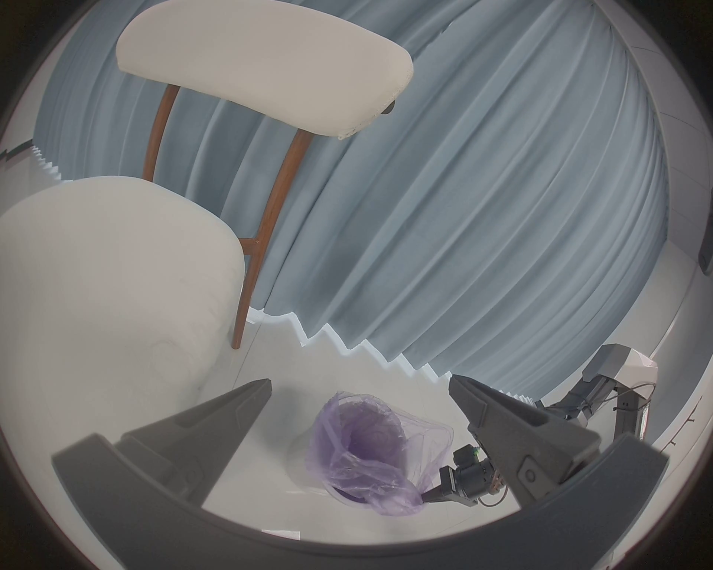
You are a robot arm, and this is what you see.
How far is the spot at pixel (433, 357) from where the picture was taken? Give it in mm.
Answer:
849 millimetres
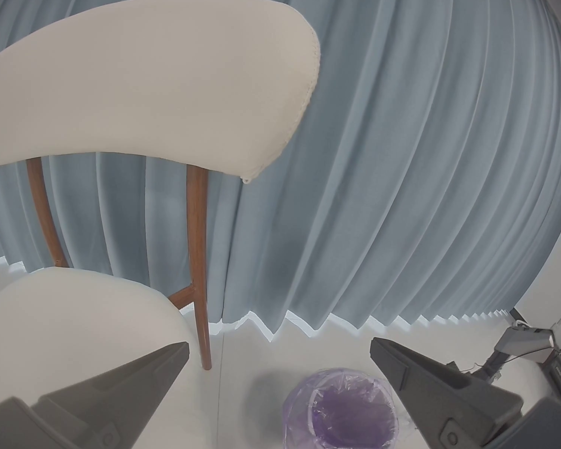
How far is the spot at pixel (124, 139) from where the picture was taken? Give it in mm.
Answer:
171 millimetres
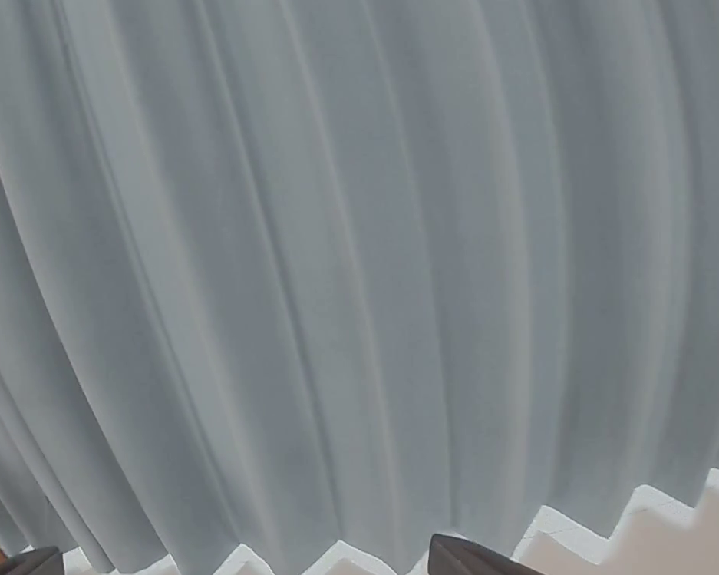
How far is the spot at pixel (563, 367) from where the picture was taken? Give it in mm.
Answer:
518 millimetres
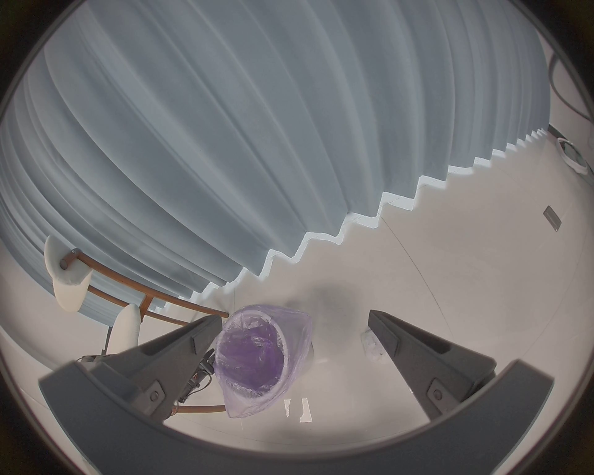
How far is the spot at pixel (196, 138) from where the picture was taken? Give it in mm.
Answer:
305 millimetres
